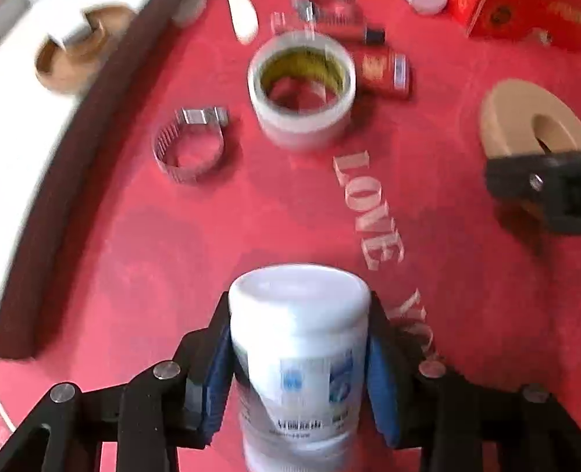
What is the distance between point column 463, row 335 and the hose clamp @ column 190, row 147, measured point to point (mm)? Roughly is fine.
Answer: 158 millimetres
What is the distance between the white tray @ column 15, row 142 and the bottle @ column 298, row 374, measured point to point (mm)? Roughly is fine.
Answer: 217 millimetres
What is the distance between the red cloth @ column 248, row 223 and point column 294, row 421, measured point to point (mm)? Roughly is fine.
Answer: 95 millimetres
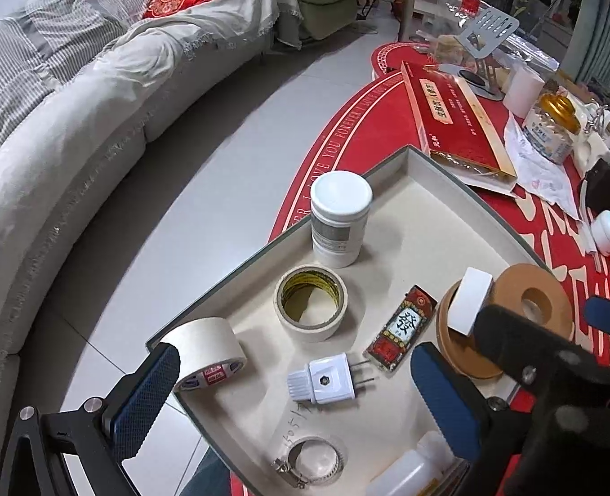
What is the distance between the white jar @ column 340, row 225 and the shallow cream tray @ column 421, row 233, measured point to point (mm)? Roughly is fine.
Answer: 105 millimetres
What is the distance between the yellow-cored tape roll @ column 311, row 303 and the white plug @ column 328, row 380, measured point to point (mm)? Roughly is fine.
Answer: 59 millimetres
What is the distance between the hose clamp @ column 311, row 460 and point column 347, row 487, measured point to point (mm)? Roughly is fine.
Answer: 34 millimetres
